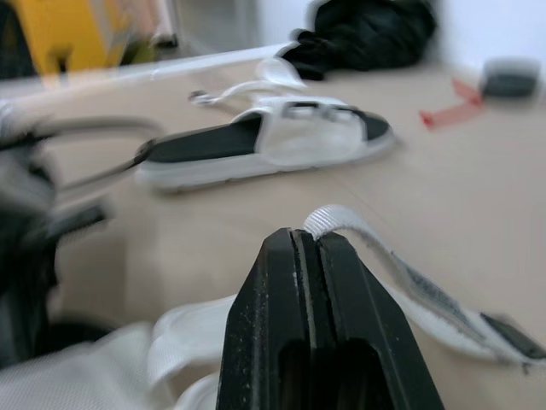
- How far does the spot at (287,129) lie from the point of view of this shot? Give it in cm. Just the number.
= 29
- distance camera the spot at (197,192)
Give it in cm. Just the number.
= 31
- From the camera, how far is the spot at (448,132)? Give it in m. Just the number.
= 0.38
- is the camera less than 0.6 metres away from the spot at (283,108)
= yes
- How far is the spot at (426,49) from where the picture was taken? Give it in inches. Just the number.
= 23
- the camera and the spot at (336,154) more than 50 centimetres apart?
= no
